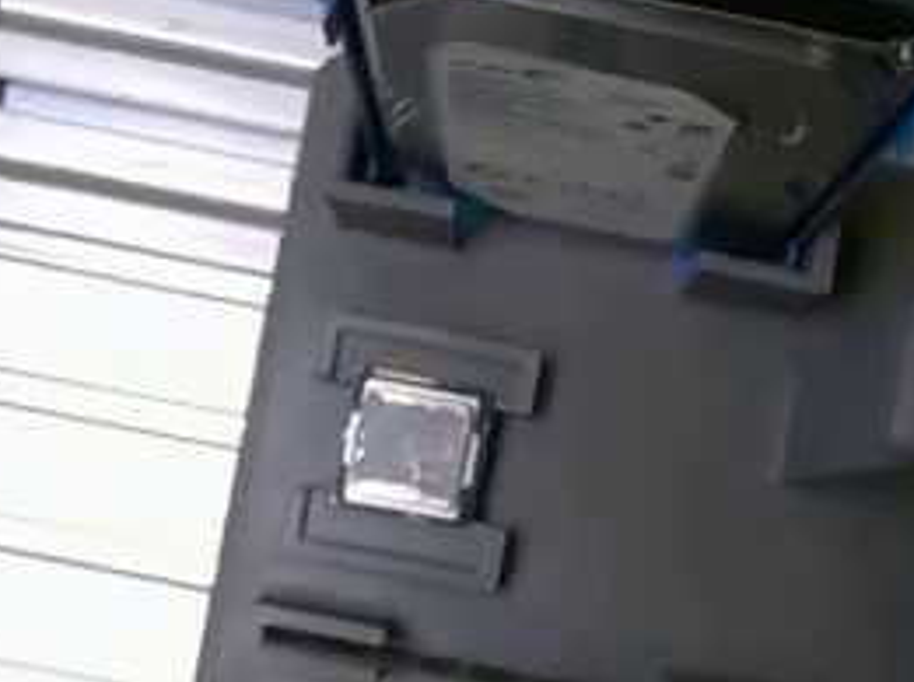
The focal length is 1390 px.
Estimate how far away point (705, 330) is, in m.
0.37
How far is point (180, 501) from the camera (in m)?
0.38
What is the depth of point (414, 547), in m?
0.36
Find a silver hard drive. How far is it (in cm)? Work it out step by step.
Position in the image: (579, 120)
Opposite edges: (376, 82), (862, 144)
Size in the image = √((862 − 376)² + (144 − 82)²) = 490 px
Real size ≈ 9.7 cm
Depth = focal length × real size / size in the image = 1390 × 9.7 / 490 = 27.5 cm
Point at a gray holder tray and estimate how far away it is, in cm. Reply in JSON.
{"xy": [607, 522], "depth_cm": 36.9}
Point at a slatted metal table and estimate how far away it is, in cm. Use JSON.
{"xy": [85, 417], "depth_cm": 37.7}
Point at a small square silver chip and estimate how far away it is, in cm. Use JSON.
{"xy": [414, 445], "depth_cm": 35.8}
